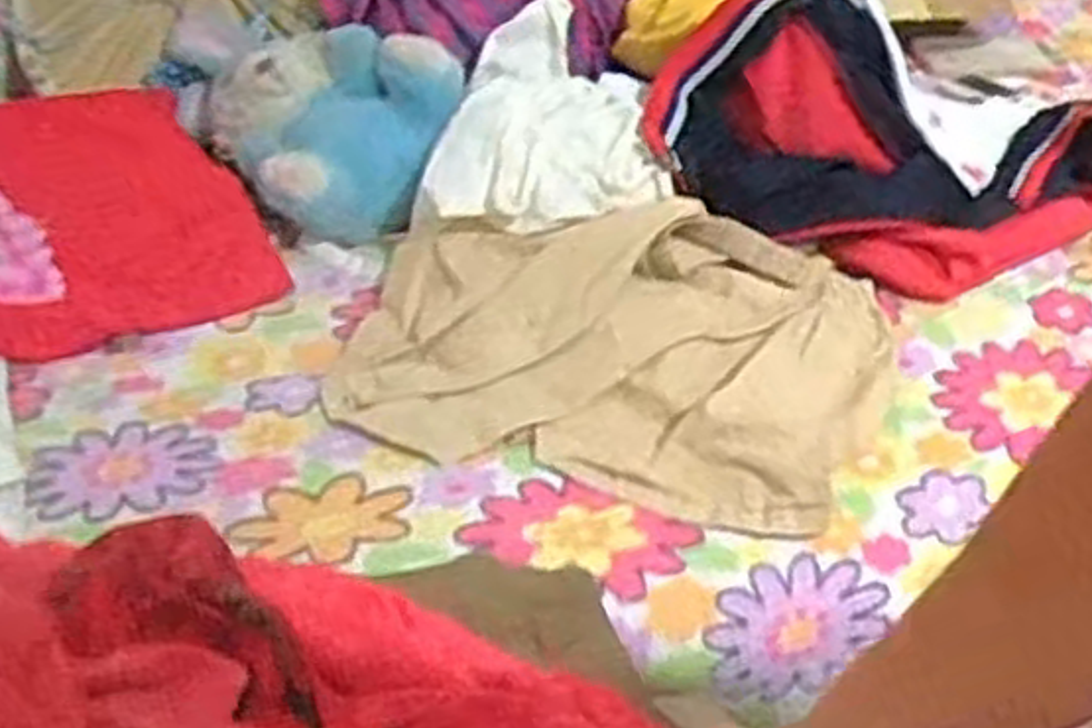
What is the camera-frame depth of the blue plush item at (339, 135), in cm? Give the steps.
Edges: (179, 98), (463, 98)
Actual size across the line of sight ≈ 24.0 cm
Size in the image = 463 − 179 = 284 px
Focal length ≈ 1290 px
Depth = focal length × actual size ÷ size in the image = 1290 × 24.0 ÷ 284 = 109.0 cm
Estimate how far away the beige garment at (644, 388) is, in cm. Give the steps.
Edges: (380, 289), (883, 406)
Actual size across the line of sight ≈ 37.5 cm
Size in the image = √((883 − 380)² + (406 − 289)²) = 516 px
Depth = focal length × actual size ÷ size in the image = 1290 × 37.5 ÷ 516 = 93.8 cm
